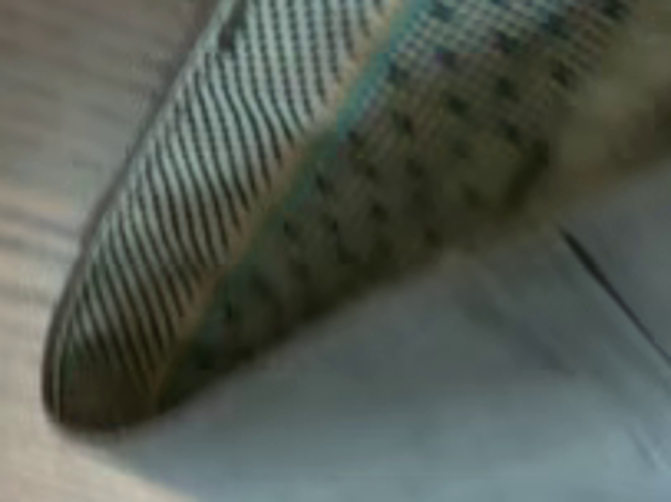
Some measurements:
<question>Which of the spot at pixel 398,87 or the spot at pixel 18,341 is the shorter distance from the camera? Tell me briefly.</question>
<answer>Closer: the spot at pixel 398,87</answer>
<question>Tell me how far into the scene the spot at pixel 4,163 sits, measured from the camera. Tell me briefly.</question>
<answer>About 158 mm.</answer>
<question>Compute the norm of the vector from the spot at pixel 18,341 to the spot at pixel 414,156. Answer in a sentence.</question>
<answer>I'd say 74 mm.</answer>
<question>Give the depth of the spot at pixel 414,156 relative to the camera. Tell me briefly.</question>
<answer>152 mm or so.</answer>
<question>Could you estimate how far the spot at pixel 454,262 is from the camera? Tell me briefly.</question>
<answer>Roughly 160 mm.</answer>
